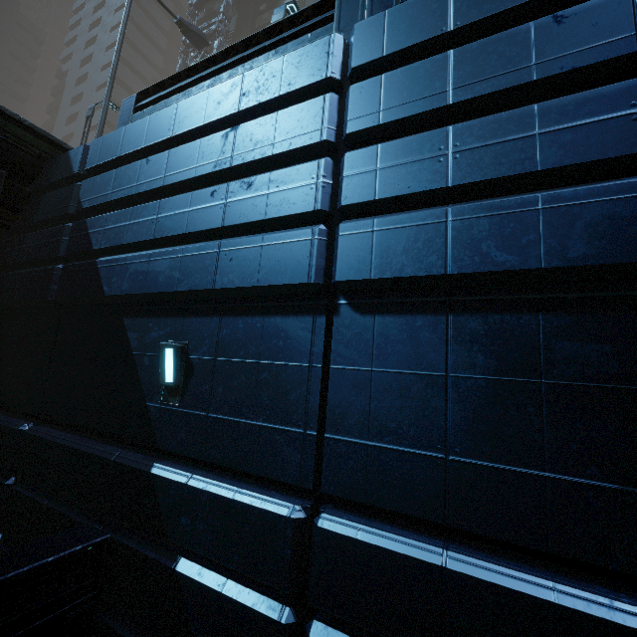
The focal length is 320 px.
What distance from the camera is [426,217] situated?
3.24m

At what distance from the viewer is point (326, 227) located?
13.2ft

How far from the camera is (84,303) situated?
19.6 feet

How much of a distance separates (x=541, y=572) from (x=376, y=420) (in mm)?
1677

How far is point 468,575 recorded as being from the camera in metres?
2.53

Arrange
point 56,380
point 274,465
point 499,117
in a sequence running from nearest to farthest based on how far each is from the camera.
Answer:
point 499,117
point 274,465
point 56,380

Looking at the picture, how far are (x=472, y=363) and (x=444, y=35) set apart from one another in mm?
3646

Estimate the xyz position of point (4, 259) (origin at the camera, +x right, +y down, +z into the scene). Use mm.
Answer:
(-7595, -1432, 7703)

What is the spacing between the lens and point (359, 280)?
11.3 ft

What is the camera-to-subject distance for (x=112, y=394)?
5.25 metres

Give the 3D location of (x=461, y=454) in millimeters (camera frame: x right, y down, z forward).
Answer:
(1299, 1236, 2896)

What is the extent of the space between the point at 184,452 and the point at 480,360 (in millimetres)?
3873

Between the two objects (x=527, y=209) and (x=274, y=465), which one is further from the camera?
(x=274, y=465)

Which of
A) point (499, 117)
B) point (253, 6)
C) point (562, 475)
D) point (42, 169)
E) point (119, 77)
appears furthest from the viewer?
point (119, 77)

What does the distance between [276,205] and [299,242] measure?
27.2 inches

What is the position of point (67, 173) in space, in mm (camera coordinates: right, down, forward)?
(-5588, -3220, 7082)

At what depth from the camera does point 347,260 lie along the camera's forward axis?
3.55 metres

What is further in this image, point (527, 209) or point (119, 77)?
point (119, 77)

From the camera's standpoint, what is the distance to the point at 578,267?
2.61m

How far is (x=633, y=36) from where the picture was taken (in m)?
2.74

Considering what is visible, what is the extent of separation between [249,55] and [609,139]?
5.85m

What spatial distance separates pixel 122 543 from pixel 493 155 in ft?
20.9

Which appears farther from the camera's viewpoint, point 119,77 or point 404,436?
point 119,77
